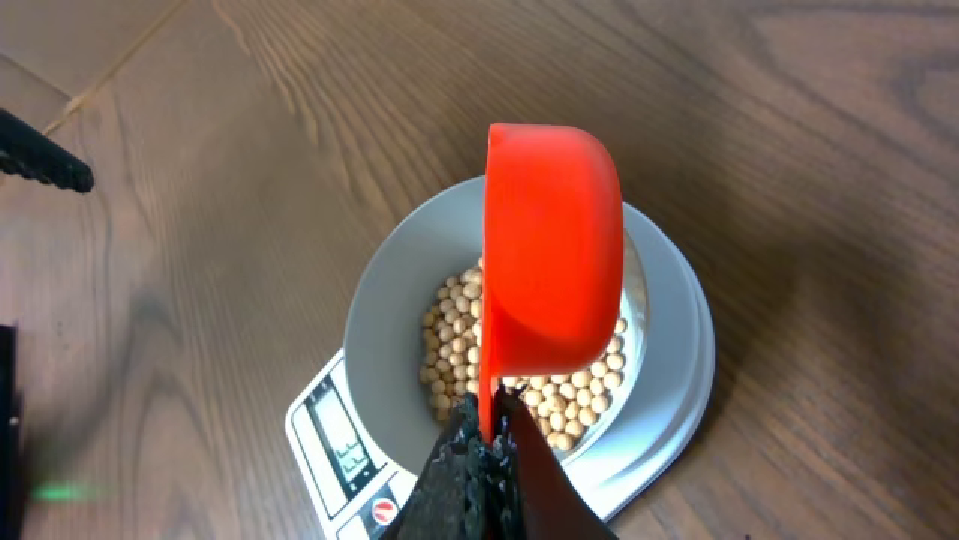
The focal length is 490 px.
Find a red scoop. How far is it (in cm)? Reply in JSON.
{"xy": [555, 200], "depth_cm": 9.2}
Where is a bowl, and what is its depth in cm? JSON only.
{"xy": [430, 248], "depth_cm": 22.2}
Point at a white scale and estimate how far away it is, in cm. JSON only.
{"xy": [357, 485], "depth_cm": 24.4}
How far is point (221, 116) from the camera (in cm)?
50.8
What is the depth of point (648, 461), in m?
0.187
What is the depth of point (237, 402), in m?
0.328
